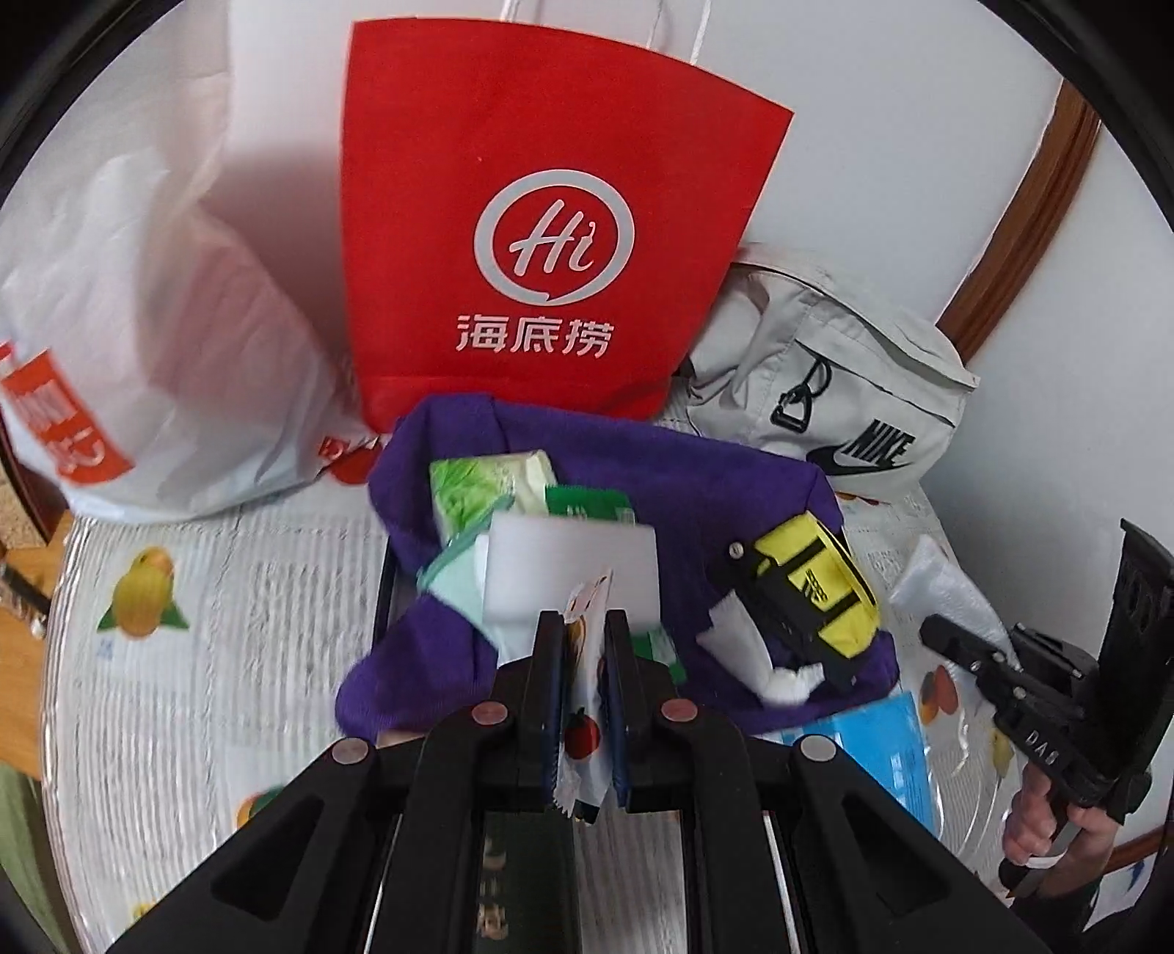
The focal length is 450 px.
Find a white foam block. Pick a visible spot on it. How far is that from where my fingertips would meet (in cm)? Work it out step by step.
Where the fingertips would meet: pixel (579, 627), depth: about 13.1 cm
White foam block: pixel (540, 558), depth: about 20.0 cm
Forward = object depth - fingertip depth = 20.0 - 13.1 = 6.9 cm
Right of the fingertips: about -1.7 cm
Down from the fingertips: about -1.3 cm
Distance = sqrt(forward^2 + right^2 + down^2) = sqrt(6.9^2 + (-1.7)^2 + (-1.3)^2) = 7.2 cm
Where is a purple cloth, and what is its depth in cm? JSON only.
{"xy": [703, 492], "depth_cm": 34.1}
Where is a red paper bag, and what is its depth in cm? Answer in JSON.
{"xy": [548, 197], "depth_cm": 18.5}
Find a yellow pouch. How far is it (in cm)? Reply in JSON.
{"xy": [821, 568], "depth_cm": 29.0}
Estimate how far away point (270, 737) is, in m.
0.177
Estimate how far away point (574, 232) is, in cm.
20.5
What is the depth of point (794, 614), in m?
0.277
